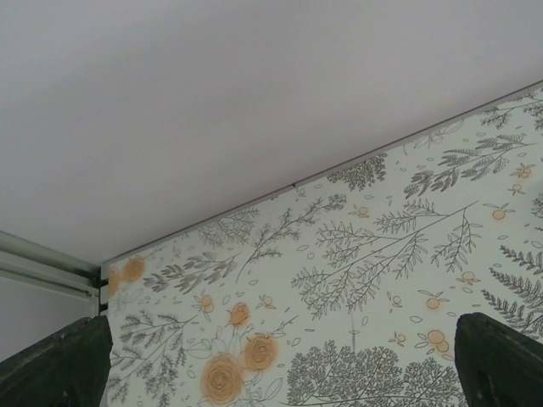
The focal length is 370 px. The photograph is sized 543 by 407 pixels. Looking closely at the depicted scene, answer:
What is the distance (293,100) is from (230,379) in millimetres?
238

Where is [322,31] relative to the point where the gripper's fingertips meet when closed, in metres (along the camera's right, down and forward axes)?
(0.032, -0.150, 0.150)

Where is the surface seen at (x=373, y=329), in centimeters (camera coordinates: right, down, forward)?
(8.0, 9.8, 28.5)

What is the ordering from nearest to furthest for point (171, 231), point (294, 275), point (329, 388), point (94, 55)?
point (94, 55) → point (329, 388) → point (294, 275) → point (171, 231)

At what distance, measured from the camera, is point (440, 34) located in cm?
26.4

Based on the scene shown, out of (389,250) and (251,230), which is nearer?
(389,250)

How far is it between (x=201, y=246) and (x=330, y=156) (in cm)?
16.0

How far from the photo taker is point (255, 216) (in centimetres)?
37.0

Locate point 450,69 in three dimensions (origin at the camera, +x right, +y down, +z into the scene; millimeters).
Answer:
(146, -110, 297)

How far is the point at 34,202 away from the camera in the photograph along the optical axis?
1.077ft

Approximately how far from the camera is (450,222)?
29.8 centimetres

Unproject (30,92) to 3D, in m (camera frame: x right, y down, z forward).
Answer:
(-0.158, -0.073, 0.239)

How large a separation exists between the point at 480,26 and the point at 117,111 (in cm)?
27.3

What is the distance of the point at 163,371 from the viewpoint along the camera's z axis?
0.337 metres

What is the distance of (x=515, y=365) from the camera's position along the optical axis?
70 mm

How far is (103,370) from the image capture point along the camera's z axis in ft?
0.302

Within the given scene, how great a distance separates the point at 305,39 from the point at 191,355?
0.920 feet

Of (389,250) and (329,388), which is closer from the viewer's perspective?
(329,388)

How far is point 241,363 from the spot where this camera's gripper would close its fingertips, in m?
0.242

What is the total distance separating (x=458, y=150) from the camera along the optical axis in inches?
12.64

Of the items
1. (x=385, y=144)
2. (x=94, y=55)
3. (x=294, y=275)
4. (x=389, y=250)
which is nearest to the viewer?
(x=94, y=55)

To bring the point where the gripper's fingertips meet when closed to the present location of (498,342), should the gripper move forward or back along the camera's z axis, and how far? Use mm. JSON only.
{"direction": "back", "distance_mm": 20}

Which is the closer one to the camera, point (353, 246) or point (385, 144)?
point (353, 246)

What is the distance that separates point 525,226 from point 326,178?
168 mm

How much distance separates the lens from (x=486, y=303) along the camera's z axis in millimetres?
264

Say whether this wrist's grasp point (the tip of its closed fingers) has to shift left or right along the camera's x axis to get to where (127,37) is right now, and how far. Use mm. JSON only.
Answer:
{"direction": "left", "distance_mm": 90}

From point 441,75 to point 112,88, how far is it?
0.257 m
